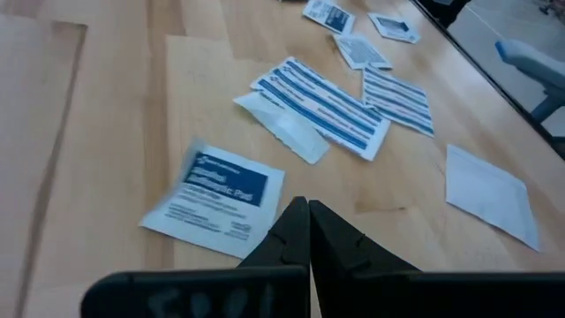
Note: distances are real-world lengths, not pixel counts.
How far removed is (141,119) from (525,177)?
0.868 ft

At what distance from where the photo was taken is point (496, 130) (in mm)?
244

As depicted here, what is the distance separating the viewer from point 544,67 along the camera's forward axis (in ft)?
1.870

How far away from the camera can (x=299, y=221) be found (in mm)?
85

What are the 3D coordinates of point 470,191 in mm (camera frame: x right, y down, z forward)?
(120, 19, 184)

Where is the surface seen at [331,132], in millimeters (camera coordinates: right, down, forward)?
(29, -18, 178)

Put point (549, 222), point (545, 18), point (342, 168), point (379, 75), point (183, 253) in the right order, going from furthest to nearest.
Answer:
1. point (545, 18)
2. point (379, 75)
3. point (549, 222)
4. point (342, 168)
5. point (183, 253)

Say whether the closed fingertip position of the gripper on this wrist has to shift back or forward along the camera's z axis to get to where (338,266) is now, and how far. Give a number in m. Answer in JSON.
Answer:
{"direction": "back", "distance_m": 0.044}

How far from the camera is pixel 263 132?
0.162 m

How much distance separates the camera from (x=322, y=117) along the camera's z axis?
0.184m

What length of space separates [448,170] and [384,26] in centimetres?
19.5

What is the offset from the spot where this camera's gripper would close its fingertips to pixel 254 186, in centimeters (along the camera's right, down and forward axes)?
(-2.5, -0.7, 2.9)

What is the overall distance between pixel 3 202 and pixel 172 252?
6.2 cm

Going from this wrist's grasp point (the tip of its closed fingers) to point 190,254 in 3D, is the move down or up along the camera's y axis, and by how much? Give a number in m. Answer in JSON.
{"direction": "down", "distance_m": 0.017}

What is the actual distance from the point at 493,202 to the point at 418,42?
7.97 inches

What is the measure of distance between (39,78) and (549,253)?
29.7 cm

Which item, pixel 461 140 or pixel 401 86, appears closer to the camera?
pixel 461 140

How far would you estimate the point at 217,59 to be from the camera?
19.0 cm

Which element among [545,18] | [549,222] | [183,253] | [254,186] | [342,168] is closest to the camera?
[183,253]

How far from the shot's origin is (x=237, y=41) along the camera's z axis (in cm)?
21.0

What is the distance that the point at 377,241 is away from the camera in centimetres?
14.0

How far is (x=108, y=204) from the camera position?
113mm

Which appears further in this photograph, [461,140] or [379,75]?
[379,75]

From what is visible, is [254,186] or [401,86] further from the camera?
[401,86]

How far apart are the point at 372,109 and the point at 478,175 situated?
8.6 cm

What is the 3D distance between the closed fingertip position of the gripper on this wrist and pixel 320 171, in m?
0.049

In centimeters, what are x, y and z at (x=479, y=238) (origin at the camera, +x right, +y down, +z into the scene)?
(11.1, 4.4, 16.1)
